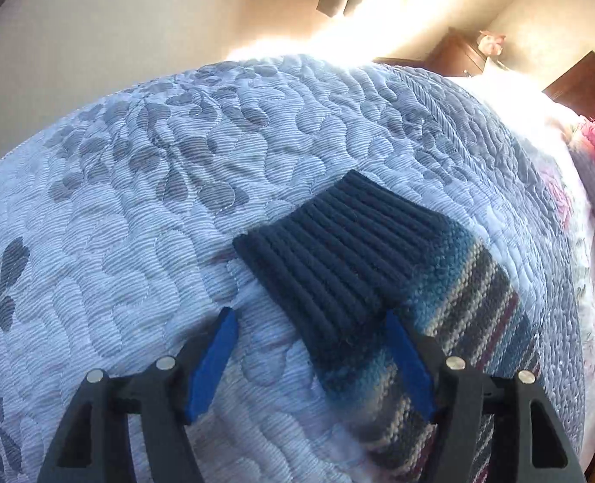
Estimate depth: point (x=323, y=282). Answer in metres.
0.135 m

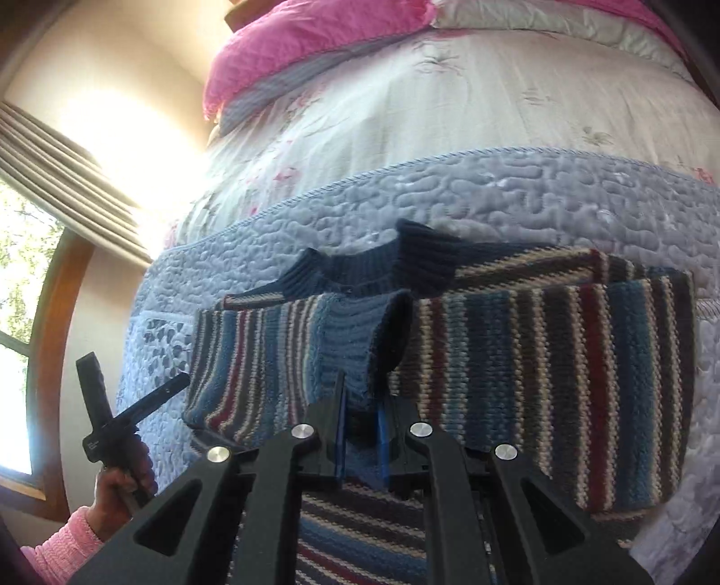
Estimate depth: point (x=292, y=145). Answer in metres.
0.380 m

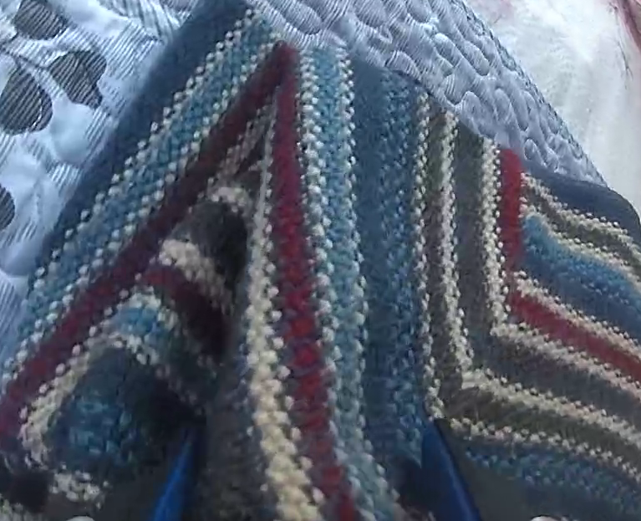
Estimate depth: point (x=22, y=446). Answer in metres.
0.116 m

